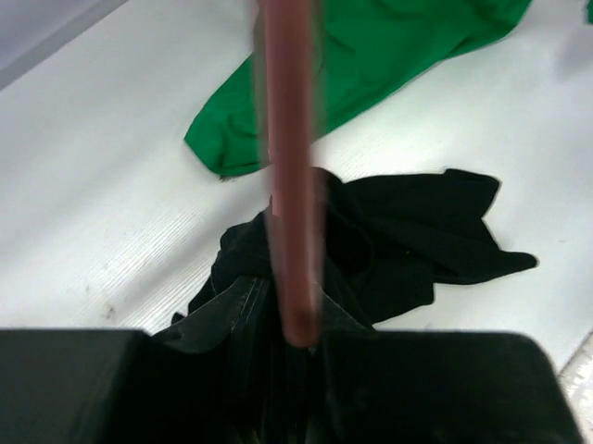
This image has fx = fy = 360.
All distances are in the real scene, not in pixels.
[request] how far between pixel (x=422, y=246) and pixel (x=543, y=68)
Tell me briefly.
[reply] Somewhere around 32.3 cm.
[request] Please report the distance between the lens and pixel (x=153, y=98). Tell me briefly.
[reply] 43.6 cm from the camera.
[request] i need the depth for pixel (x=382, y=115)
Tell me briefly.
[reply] Close to 45.7 cm.
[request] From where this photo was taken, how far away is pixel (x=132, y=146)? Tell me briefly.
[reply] Close to 42.4 cm.
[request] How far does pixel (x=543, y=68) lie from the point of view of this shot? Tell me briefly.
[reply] Approximately 48.6 cm.
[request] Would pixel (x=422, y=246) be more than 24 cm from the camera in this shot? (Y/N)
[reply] Y.
